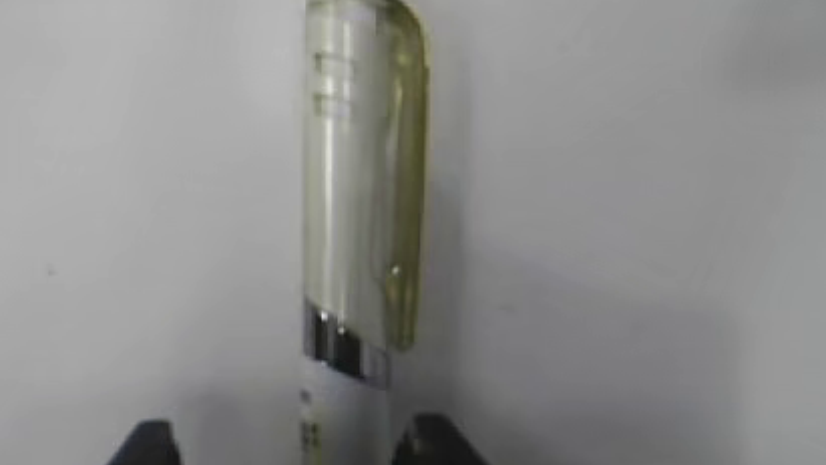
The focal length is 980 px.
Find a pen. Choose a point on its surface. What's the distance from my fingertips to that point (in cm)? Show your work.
Where the fingertips would meet: pixel (284, 446), depth ≈ 12.1 cm
Pen: pixel (366, 61), depth ≈ 12.3 cm
Ahead = object depth - fingertip depth = 12.3 - 12.1 = 0.2 cm
Right of the fingertips ≈ 1.0 cm
Down from the fingertips ≈ -4.8 cm
Total distance = √(ahead² + right² + down²) = √(0.2² + 1.0² + (-4.8)²) = 4.9 cm
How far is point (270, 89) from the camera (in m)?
0.132
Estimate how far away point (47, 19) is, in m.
0.135
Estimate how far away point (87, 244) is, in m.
0.136
